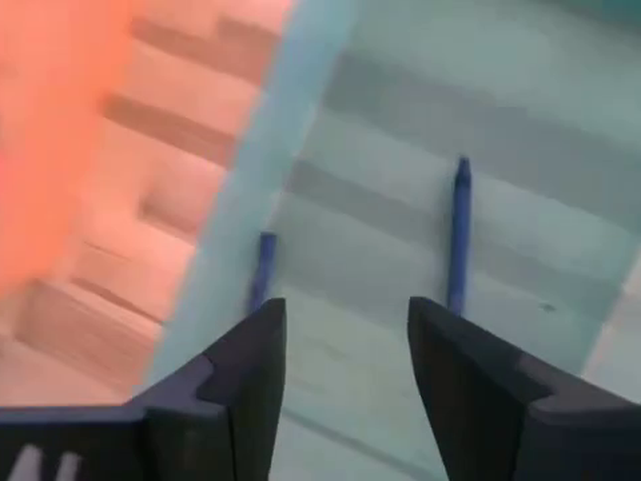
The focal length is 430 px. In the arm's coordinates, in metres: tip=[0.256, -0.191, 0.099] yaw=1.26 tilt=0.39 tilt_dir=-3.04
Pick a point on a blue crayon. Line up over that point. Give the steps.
Blue crayon: pixel (461, 194)
Spot straight below the gripper: (368, 278)
Offset right in the image: about 0.045 m
Offset up in the image: about 0.041 m
Image right, in the arm's axes = (cos(yaw), sin(yaw)) = (cos(1.26), sin(1.26)) = (0.306, 0.952)
Image up, in the arm's axes = (-sin(yaw), cos(yaw)) = (-0.952, 0.306)
Move = offset right * image right + offset up * image up = 0.045 * (0.306, 0.952) + 0.041 * (-0.952, 0.306) = (-0.025, 0.055) m
New position = tip + move = (0.256, -0.191) + (-0.025, 0.055) = (0.231, -0.136) m
Length of the move = sqrt((-0.025)^2 + 0.055^2) = 0.060 m
Lined up before the move (within 0.02 m)? 0.060 >= 0.02, so no
